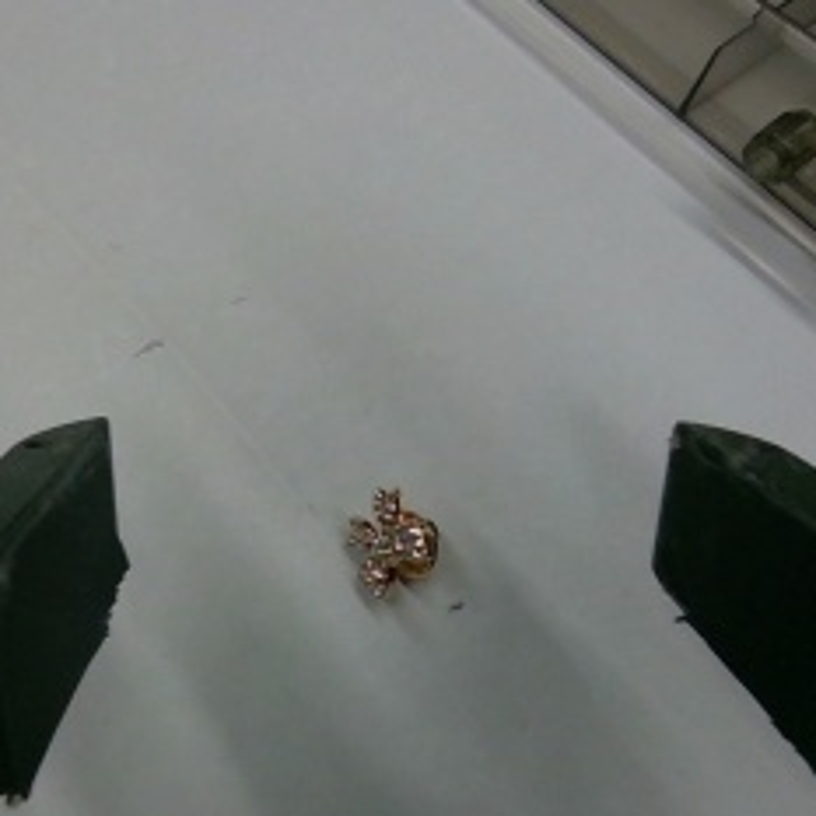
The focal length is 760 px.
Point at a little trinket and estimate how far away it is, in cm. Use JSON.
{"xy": [390, 541], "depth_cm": 12.3}
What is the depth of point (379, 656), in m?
0.121
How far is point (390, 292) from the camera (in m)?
0.147
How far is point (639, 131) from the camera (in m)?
0.165
